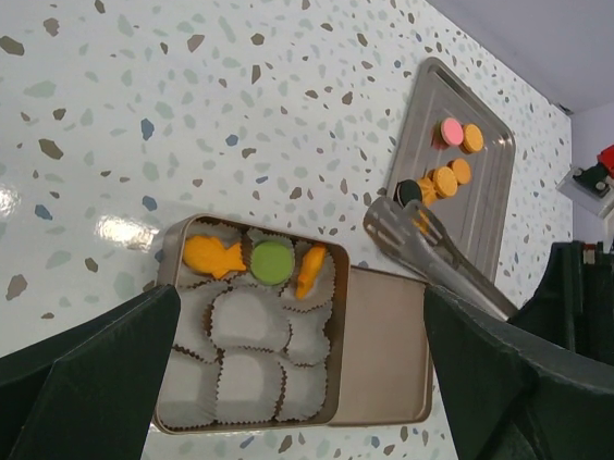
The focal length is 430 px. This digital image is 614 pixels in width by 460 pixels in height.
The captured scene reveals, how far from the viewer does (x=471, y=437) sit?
10.2cm

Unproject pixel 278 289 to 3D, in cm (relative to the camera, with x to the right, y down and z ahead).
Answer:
(-3.0, 6.3, 44.8)

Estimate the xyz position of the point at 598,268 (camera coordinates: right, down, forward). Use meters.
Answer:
(0.198, 0.026, 0.279)

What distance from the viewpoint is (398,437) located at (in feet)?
1.761

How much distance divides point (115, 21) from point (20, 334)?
0.297 meters

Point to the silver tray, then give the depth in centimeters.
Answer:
[489, 190], 71.7 centimeters

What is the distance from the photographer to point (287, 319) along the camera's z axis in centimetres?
44.4

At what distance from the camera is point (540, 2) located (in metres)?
0.686

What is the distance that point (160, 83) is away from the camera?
0.428m

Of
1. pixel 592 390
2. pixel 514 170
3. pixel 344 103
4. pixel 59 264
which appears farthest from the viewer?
pixel 514 170

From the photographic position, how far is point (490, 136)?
741 millimetres

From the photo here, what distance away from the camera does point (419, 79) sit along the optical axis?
64.6 centimetres

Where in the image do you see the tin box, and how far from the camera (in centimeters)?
[171, 249], 38.6 centimeters

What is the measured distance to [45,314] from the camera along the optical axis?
352 mm

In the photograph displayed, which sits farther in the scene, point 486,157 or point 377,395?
point 486,157

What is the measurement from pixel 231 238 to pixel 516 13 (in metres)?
0.656

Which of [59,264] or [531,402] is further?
[59,264]

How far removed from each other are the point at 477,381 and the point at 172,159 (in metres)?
0.385

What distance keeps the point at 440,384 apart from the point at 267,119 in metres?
0.413
